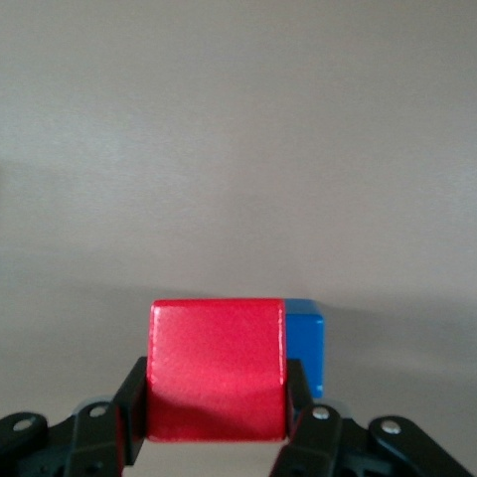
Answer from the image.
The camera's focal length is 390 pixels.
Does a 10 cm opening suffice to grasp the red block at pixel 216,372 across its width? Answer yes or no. Yes.
